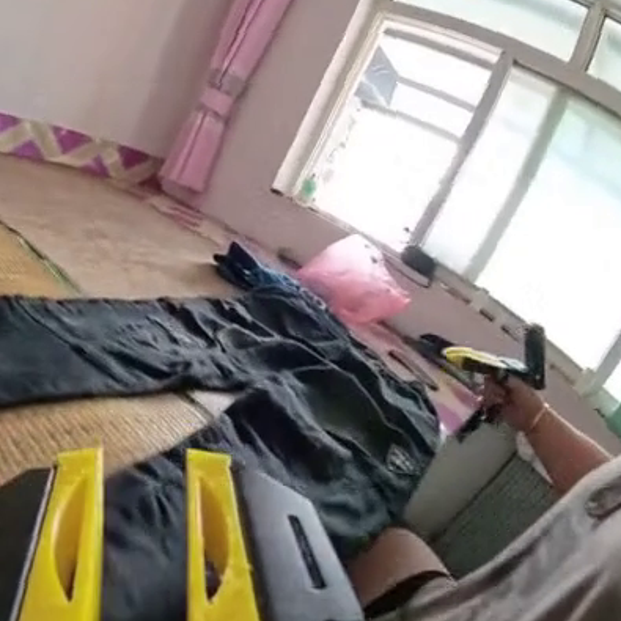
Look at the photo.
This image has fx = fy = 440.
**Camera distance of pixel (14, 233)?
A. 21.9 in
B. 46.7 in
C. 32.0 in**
C. 32.0 in

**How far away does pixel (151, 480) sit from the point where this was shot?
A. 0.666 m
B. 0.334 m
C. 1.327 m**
B. 0.334 m

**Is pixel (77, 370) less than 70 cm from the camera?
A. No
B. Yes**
B. Yes

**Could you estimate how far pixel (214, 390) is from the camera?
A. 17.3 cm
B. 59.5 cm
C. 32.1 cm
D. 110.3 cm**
B. 59.5 cm

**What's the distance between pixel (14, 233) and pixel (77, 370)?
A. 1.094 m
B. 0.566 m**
B. 0.566 m

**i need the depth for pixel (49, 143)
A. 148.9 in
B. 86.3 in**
B. 86.3 in

